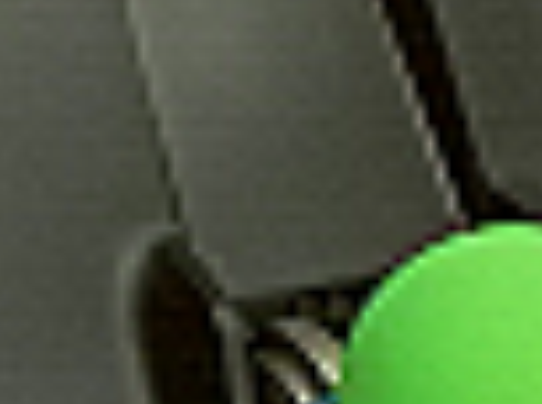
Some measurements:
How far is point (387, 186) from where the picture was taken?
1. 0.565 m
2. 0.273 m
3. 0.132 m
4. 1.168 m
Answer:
1.
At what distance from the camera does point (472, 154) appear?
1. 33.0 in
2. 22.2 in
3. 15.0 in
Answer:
2.
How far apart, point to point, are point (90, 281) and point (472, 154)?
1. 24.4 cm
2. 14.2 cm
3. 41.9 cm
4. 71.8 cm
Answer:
1.
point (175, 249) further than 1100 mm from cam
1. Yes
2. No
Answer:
2.
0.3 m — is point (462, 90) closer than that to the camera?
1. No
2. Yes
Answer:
1.
